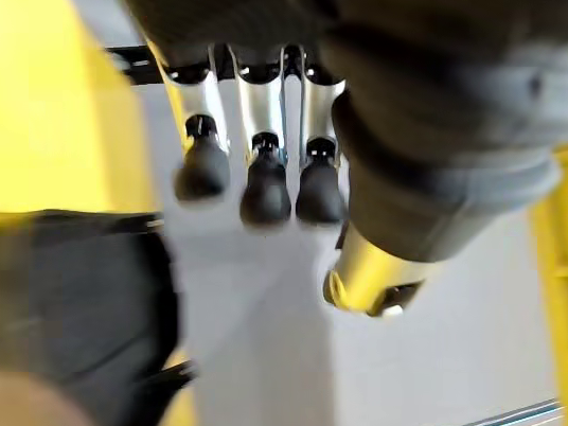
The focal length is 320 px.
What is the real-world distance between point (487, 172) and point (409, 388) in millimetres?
921

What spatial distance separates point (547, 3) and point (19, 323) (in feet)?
0.691

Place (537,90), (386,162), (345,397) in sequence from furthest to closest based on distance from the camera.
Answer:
(345,397), (386,162), (537,90)

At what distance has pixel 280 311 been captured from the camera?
0.756 m

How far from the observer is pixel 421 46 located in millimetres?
51

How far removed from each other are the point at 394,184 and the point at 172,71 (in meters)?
0.086

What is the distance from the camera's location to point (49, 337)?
0.170 meters

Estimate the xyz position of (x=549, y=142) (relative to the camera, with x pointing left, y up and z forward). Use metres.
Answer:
(-0.052, 0.014, 0.059)

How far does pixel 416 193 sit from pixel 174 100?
96mm

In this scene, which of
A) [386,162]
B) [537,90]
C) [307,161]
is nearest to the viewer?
[537,90]

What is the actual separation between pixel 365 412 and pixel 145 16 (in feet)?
3.009

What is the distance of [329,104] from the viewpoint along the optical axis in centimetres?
11.8

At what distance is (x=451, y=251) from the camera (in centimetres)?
9.9

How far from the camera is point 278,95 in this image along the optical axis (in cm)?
13.2

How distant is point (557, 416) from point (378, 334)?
670 mm

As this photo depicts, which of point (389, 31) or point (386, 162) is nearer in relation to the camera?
point (389, 31)

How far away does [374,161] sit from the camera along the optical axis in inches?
2.99

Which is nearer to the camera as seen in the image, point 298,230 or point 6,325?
point 6,325

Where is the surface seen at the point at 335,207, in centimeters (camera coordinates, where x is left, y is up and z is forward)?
(-1.9, 0.2, 11.3)

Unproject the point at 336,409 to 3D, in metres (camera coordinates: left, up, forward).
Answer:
(-0.130, -0.487, 0.759)

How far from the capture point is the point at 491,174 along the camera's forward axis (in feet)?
0.213

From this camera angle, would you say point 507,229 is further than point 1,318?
Yes

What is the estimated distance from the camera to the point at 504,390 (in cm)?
85.6
